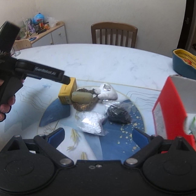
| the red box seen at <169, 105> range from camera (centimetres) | 17 |
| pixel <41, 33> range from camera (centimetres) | 82 |
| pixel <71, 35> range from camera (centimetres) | 114 |
